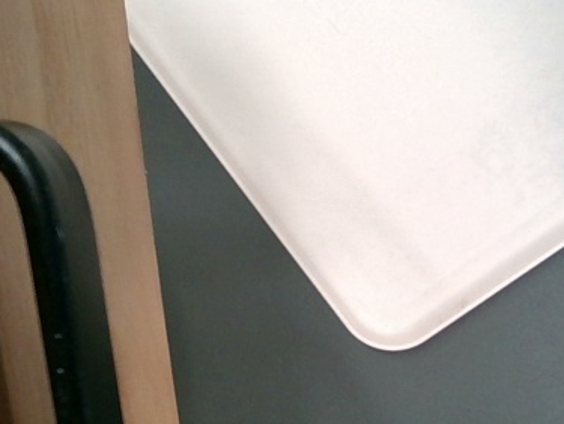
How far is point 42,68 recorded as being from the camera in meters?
0.168

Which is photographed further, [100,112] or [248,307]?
[248,307]

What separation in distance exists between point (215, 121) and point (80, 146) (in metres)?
0.204

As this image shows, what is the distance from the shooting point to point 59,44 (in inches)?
6.94

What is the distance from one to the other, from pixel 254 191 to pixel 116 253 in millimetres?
194

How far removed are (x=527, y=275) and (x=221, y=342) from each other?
20.5 cm

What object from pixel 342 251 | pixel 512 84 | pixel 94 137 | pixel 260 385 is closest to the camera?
pixel 94 137

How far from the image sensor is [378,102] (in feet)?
1.160

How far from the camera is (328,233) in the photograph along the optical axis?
368 mm

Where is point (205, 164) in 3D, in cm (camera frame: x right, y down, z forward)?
(-4.8, -3.0, 38.4)

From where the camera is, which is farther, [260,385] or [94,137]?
[260,385]

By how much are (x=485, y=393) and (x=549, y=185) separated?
0.453 ft

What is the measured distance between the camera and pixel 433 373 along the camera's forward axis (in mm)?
362

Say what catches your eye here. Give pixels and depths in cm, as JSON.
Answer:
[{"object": "black bar handle", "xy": [69, 339], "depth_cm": 10.5}]

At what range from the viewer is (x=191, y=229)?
39.1cm

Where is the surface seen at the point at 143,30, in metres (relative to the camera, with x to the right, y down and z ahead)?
(-0.085, -0.112, 0.383)

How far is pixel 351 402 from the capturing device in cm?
37.7

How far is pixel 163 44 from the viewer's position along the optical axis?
1.250 ft
